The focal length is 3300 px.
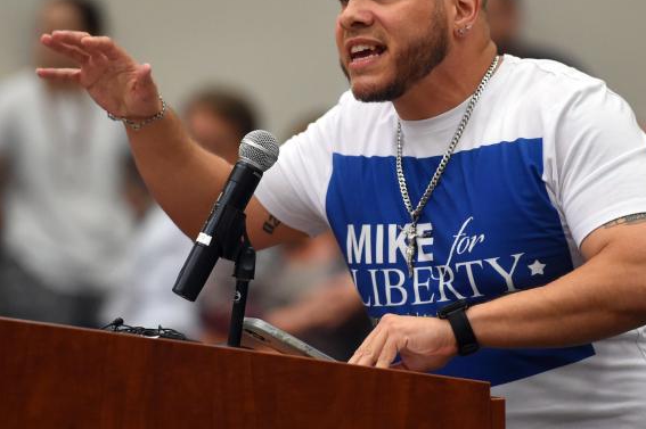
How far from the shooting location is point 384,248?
466 cm

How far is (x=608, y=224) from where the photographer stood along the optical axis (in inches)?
167

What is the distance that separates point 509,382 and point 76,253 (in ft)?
22.2

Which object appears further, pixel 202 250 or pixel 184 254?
pixel 184 254

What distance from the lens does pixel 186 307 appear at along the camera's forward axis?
9.72 m

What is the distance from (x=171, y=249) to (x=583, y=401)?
202 inches

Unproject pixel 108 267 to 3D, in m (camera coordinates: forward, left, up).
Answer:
(11.24, 0.73, -0.18)

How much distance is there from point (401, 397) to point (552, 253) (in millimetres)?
658

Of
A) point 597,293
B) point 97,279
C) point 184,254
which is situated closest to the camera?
point 597,293

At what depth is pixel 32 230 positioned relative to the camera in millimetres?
11217

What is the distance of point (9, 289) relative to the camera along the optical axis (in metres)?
11.2

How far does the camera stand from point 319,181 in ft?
16.2

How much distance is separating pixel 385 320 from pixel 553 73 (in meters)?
0.66

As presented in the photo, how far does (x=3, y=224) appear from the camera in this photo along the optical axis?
448 inches

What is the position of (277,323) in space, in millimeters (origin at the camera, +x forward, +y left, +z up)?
(8264, 114, -274)

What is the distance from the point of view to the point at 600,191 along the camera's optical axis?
169 inches

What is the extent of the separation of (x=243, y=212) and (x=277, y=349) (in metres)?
0.19

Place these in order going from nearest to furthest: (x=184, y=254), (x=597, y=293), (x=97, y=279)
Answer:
(x=597, y=293), (x=184, y=254), (x=97, y=279)

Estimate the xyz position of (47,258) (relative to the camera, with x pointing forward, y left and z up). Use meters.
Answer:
(11.17, 0.93, -0.15)

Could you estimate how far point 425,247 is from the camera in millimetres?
4572

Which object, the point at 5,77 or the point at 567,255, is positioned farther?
the point at 5,77

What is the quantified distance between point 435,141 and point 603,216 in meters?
0.47

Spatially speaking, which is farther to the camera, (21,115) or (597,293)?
(21,115)
